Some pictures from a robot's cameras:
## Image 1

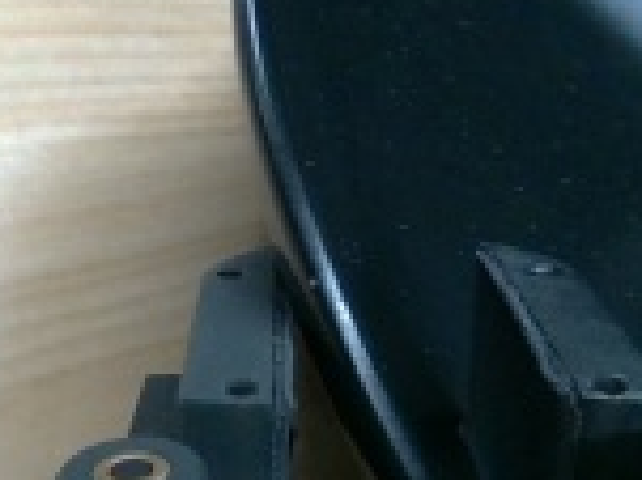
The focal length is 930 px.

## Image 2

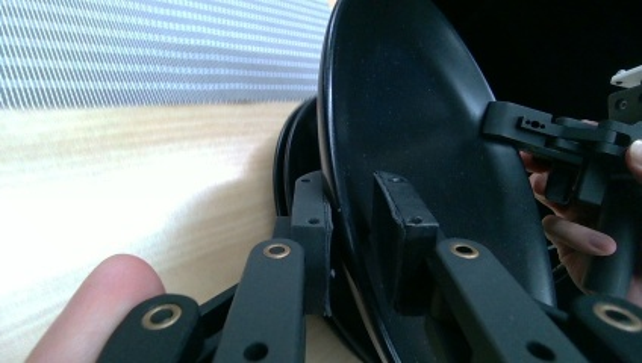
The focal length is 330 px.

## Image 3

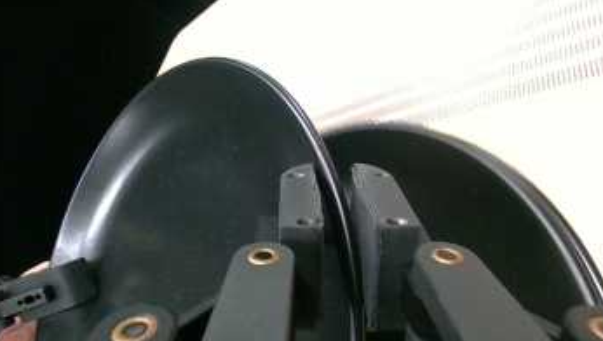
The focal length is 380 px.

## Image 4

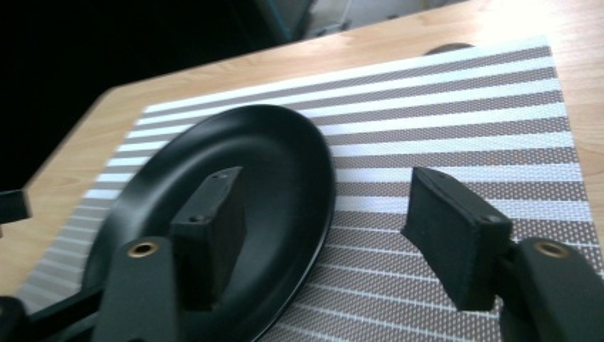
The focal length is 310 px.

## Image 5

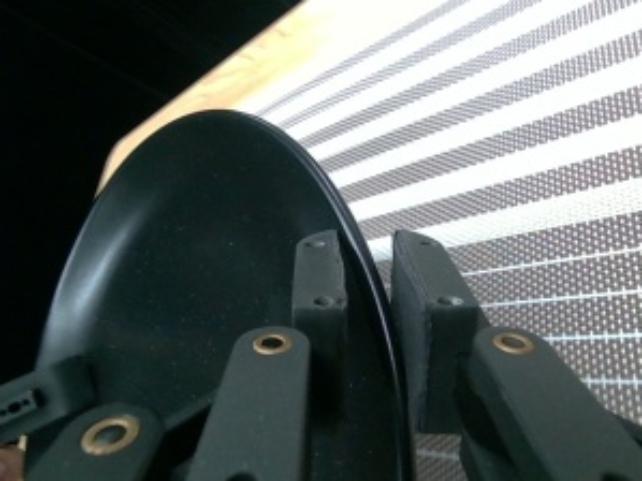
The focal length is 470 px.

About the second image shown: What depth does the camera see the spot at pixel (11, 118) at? 13.9cm
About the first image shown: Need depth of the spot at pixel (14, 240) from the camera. 15.1cm
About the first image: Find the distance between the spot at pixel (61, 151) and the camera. 16.6cm
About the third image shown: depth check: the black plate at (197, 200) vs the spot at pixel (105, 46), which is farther the spot at pixel (105, 46)
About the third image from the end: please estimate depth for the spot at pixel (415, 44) 24.4cm
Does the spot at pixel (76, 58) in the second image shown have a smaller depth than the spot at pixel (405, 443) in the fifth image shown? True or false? false
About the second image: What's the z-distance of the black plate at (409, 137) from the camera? 18.3cm
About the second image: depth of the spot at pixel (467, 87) 22.4cm
